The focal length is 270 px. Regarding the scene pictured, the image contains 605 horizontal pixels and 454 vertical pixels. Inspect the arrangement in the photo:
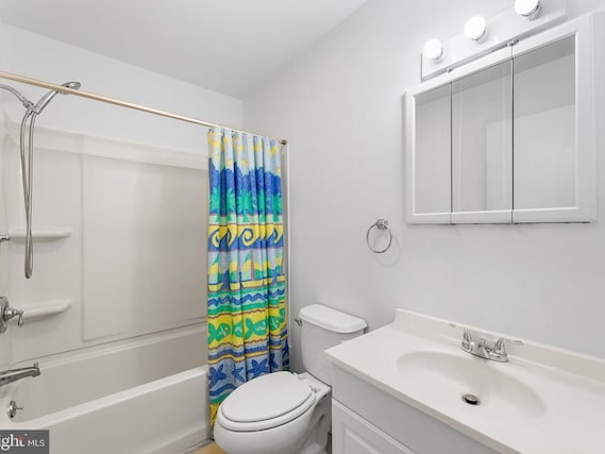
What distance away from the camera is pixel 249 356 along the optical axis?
1.66 m

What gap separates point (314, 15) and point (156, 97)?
1.34 m

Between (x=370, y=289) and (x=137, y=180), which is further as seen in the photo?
(x=137, y=180)

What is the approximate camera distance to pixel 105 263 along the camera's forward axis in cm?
193

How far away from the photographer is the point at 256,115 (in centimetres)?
233

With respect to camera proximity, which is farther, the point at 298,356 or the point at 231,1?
the point at 298,356

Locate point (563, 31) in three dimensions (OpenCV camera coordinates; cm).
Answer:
(80, -60, 79)

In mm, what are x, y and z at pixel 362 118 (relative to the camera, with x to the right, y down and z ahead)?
(322, -578, 1433)

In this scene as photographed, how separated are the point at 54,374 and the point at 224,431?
1.34 metres

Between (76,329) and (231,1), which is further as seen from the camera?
(76,329)

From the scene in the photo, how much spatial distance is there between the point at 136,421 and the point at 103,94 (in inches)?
79.1

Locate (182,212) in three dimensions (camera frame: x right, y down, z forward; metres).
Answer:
(-0.96, -0.12, 2.25)

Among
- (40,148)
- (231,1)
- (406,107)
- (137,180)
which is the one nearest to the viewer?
(406,107)

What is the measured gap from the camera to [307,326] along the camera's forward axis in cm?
154

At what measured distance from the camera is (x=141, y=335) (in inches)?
80.6

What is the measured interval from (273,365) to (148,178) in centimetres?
162

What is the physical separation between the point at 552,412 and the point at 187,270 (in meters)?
2.24

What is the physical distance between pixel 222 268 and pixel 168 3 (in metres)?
1.45

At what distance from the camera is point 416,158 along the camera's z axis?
1193mm

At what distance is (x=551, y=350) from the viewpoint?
825mm

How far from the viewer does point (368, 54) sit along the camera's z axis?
1.40 meters

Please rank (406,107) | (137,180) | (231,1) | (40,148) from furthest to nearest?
(137,180)
(40,148)
(231,1)
(406,107)

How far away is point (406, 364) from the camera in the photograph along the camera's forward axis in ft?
3.25
